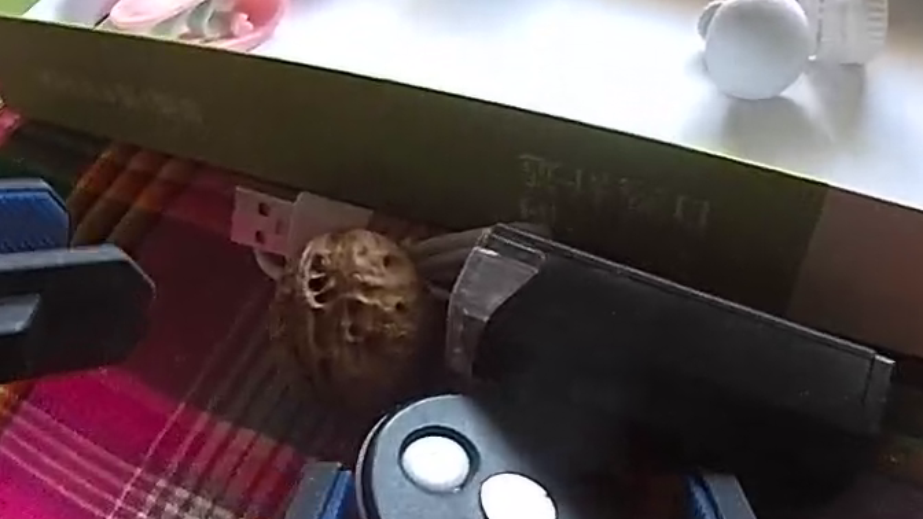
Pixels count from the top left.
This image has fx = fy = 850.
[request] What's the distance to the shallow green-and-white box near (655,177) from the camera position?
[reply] roughly 13.4cm
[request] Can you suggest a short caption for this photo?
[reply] Odds and ends on plaid cloth
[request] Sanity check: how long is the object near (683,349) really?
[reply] roughly 6.5cm
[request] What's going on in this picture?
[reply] A brown, pitted, walnut-like object sits on a colorful plaid cloth beside a white USB plug and a dark item with a clear end, with a box holding a white ball behind them and parts of a gripper at the edges.
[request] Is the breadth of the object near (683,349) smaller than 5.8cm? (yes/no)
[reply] yes
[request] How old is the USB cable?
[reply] The photo can't show how old the cable is.
